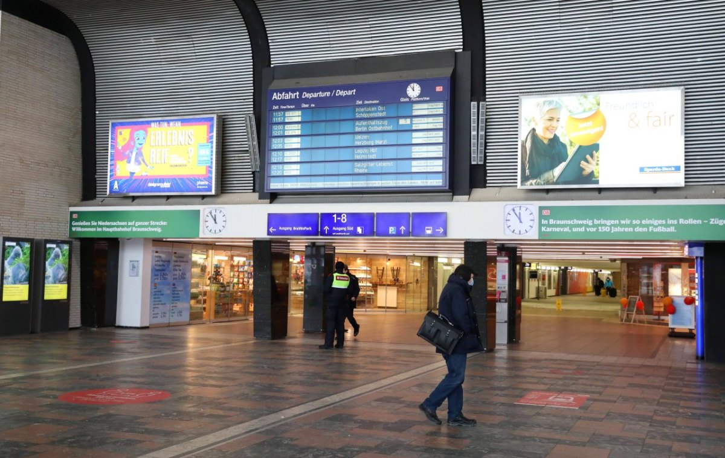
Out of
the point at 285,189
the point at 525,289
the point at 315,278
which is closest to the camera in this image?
the point at 285,189

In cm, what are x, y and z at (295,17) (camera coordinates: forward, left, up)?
(1497, 141, 443)

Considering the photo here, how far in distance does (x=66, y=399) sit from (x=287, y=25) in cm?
960

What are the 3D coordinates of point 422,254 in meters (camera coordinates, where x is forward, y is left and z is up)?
(24.03, -2.02, -0.85)

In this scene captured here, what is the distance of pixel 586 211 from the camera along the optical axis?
43.1 ft

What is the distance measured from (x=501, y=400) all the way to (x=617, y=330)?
42.5 feet

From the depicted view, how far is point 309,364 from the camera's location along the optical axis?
11766 mm

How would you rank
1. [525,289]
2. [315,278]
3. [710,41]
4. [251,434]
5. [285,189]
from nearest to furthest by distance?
1. [251,434]
2. [710,41]
3. [285,189]
4. [315,278]
5. [525,289]

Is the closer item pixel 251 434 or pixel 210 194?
pixel 251 434

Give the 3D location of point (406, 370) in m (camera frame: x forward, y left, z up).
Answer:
(11.46, -0.71, -2.26)

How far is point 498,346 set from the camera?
627 inches

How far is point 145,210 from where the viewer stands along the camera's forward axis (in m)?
16.5

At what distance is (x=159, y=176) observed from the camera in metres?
16.3

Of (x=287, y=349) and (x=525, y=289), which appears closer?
(x=287, y=349)

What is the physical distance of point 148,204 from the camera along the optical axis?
16609mm

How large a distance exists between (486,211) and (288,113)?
4.67 meters

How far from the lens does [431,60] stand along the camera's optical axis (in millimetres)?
14508

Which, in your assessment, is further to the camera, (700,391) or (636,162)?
(636,162)

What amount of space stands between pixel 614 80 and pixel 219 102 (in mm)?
8424

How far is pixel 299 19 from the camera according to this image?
1499 centimetres

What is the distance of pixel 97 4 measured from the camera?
51.0 ft

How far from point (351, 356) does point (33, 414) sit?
6.51m

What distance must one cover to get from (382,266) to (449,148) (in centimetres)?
1351
